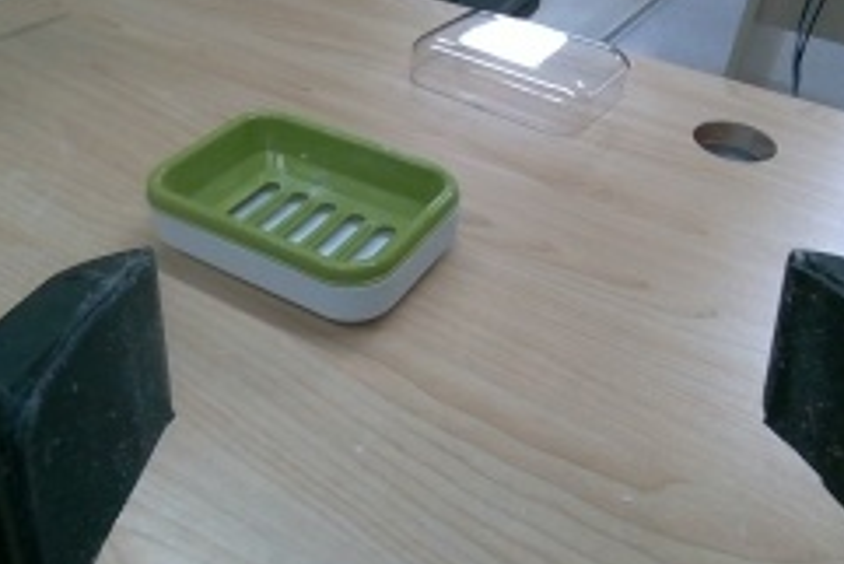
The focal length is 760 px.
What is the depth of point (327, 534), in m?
0.253
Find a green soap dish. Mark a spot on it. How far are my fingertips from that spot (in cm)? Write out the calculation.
Where the fingertips would meet: pixel (486, 309), depth ≈ 11.2 cm
Green soap dish: pixel (288, 204), depth ≈ 38.3 cm
Forward = object depth − fingertip depth = 38.3 − 11.2 = 27.1 cm
Right of the fingertips ≈ -7.8 cm
Down from the fingertips ≈ -3.7 cm
Straight-line distance = √(forward² + right² + down²) = √(27.1² + (-7.8)² + (-3.7)²) = 28.4 cm
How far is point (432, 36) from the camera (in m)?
0.509
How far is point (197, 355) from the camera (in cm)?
31.5
